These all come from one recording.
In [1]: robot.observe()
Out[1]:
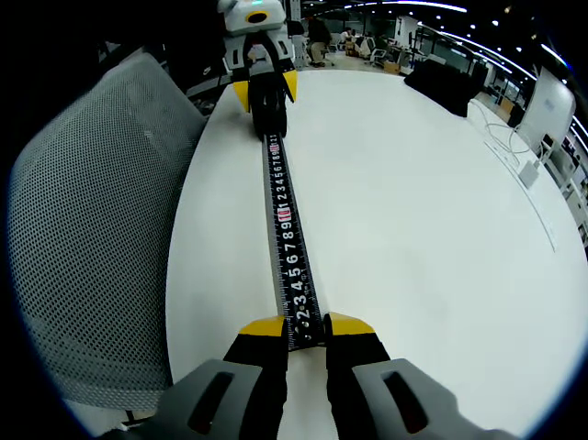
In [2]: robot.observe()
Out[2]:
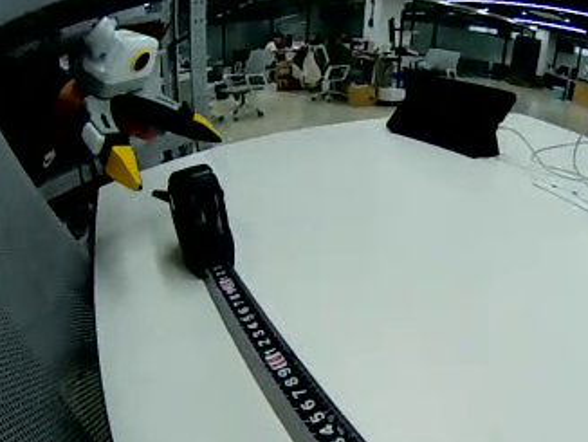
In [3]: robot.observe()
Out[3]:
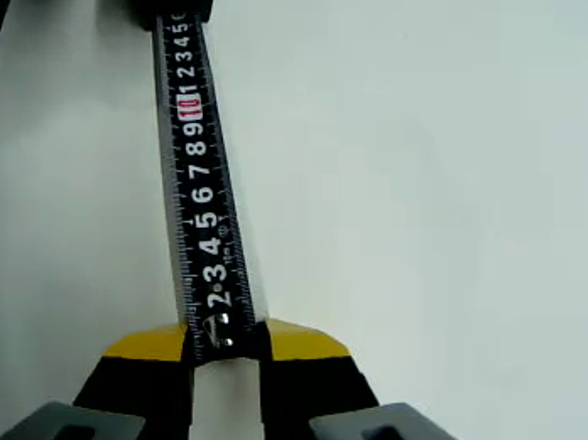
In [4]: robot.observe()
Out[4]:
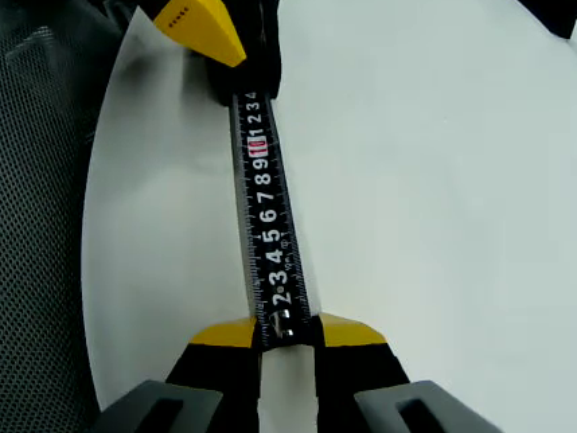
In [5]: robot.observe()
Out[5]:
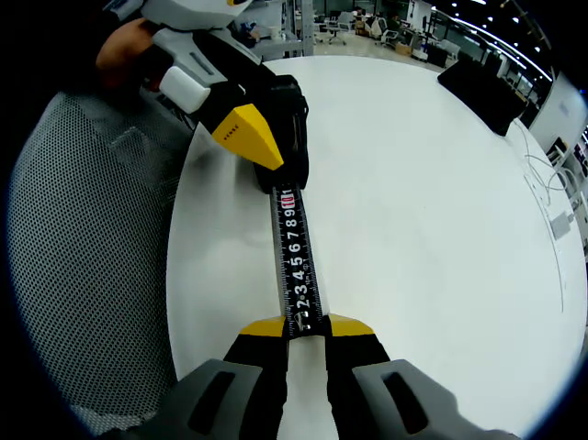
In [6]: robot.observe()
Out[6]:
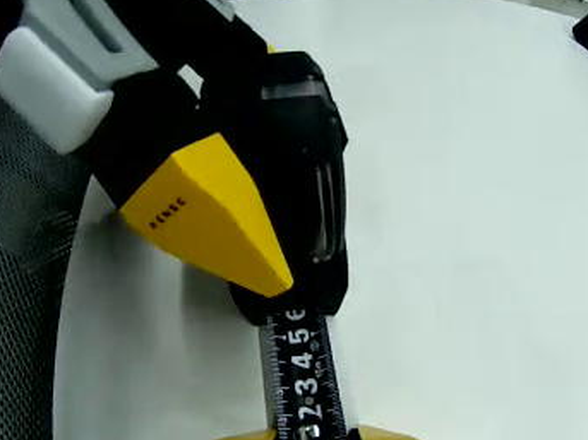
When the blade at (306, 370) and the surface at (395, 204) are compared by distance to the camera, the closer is the blade at (306, 370).
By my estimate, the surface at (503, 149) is 0.20 metres from the camera.
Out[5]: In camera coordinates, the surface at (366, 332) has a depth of 0.08 metres.
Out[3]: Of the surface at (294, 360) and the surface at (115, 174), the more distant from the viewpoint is the surface at (115, 174).
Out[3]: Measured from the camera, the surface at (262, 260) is 0.14 metres away.
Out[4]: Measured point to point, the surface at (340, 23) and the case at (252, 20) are 0.12 metres apart.
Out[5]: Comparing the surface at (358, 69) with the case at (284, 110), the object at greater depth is the surface at (358, 69).
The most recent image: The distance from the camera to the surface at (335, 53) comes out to 0.28 metres.
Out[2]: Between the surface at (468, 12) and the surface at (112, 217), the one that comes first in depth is the surface at (112, 217).
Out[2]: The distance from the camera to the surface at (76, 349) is 0.28 metres.
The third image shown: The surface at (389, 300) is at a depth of 0.14 metres.
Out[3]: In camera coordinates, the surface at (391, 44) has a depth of 0.18 metres.
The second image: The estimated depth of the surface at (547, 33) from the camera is 4.94 metres.
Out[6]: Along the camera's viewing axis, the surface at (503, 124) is 0.22 metres out.
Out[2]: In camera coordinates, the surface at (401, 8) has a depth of 5.56 metres.
